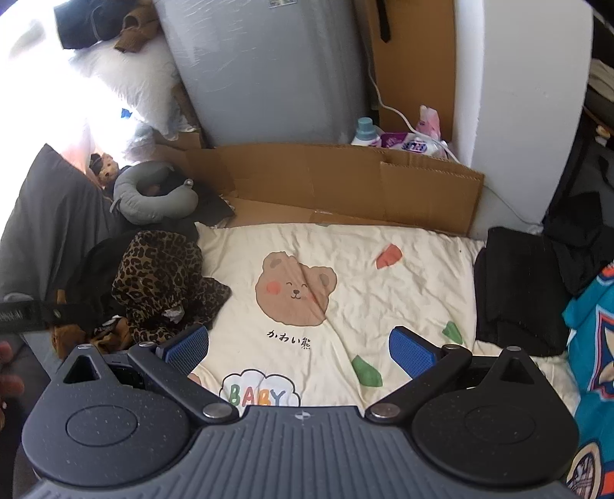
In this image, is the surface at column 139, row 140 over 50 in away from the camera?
No

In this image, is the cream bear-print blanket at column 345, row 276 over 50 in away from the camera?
No

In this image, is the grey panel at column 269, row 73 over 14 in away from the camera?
Yes

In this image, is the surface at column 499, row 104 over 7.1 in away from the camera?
Yes

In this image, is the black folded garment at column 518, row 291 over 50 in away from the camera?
No

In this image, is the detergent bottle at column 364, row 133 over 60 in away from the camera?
No

